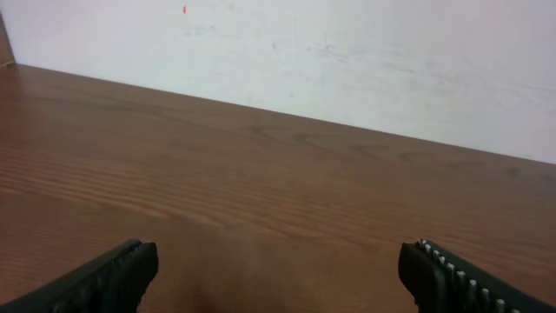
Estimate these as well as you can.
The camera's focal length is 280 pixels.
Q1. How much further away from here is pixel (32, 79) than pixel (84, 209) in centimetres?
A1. approx. 23.5 cm

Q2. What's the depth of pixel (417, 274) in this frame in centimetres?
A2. approx. 8.4 cm

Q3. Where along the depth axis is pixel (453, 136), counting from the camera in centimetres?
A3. approx. 63.4 cm

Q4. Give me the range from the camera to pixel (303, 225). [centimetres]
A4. approx. 34.0 cm

